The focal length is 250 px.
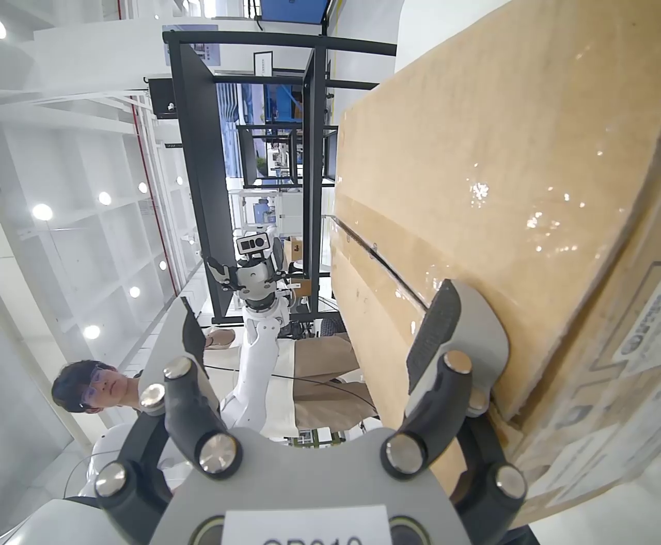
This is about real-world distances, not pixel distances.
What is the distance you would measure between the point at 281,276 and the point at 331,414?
0.658 m

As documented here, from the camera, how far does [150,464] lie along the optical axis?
63 mm

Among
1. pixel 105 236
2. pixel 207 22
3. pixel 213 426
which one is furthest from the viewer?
pixel 105 236

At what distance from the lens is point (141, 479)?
5.7cm

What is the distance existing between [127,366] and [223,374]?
4.386 meters

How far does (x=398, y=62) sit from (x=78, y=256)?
4.854 meters

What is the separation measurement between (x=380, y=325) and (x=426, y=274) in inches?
3.19

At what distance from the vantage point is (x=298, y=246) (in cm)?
178.2

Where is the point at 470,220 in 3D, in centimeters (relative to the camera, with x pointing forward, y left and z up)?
(9.0, -5.3, 1.9)

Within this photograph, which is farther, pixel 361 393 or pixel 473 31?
pixel 361 393

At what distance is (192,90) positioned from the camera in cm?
58.8

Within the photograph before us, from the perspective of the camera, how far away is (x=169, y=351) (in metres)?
0.084

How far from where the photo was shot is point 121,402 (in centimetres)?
86.4

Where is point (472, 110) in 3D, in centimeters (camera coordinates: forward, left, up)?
(8.4, -5.2, 5.7)

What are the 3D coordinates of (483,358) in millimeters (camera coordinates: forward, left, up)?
(73, -47, -26)

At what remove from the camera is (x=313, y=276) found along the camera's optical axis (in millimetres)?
797

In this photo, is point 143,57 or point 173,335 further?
point 143,57

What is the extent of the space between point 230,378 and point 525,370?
0.950 metres

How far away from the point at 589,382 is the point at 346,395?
0.934 metres

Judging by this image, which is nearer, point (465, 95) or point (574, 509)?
point (465, 95)

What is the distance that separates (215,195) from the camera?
74.4 centimetres

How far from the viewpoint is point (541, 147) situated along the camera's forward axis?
61 millimetres

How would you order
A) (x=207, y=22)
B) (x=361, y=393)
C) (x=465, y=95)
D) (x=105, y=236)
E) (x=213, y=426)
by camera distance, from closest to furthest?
1. (x=213, y=426)
2. (x=465, y=95)
3. (x=361, y=393)
4. (x=207, y=22)
5. (x=105, y=236)
